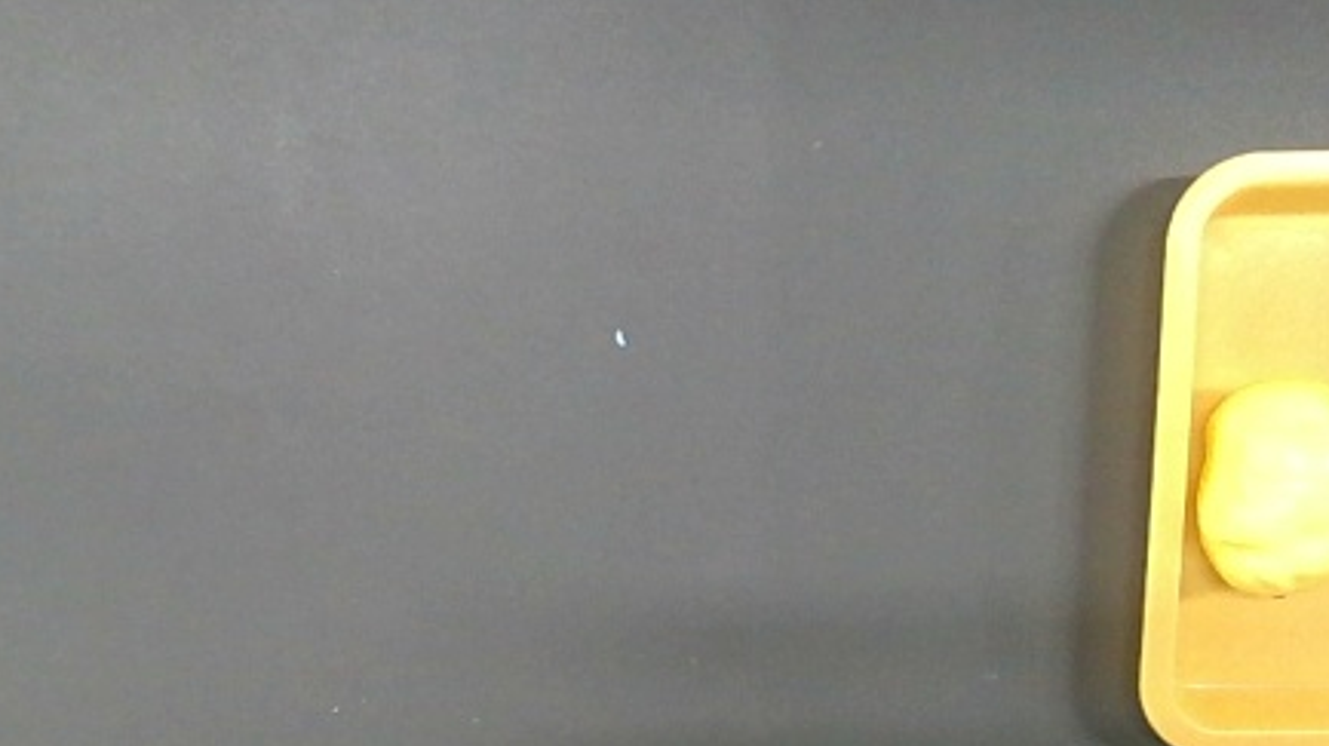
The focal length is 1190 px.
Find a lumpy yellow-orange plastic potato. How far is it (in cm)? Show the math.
Position in the image: (1290, 480)
Endpoints: (1289, 382), (1289, 590)
Apparent size = 590 - 382 = 208 px
True size ≈ 8.7 cm
Distance = focal length · true size / apparent size = 1190 · 8.7 / 208 = 49.8 cm
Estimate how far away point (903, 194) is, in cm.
52.6
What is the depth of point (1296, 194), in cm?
50.2
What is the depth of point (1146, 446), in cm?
53.7
